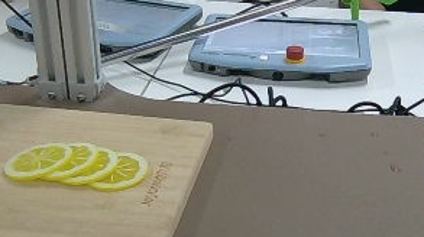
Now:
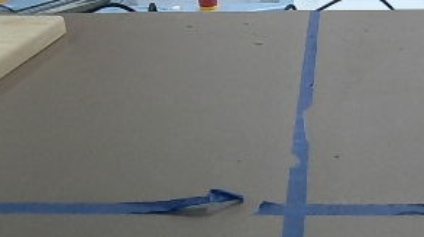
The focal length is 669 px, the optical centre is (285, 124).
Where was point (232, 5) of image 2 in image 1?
[316, 57]
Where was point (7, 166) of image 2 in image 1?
out of view
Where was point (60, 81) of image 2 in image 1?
[237, 216]
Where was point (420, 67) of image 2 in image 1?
out of view
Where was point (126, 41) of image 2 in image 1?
[273, 155]
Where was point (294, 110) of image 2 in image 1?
out of view
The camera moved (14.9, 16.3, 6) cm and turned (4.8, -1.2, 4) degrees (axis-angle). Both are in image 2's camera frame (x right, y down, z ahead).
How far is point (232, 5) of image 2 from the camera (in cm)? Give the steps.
Match in image 1: (316, 57)
Lens distortion: small
Corrected for the turn = (316, 57) rotated by (-4.8, 1.2, -4) degrees = (327, 111)
Parallax in y = 111 − 5 = 106 px
Pixels from centre = 111 − 124 = -13 px
Depth = (focal length × move down − pixels from centre × move ahead) ÷ parallax = (669 × 16.3 − (-13) × 6) ÷ 106 = (10904.7 − (-78)) ÷ 106 = 10982.7 ÷ 106 = 103.6 cm
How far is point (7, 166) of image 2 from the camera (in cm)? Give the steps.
Match in image 1: out of view, so can't triangulate
Depth by eye ≈ 37.5 cm
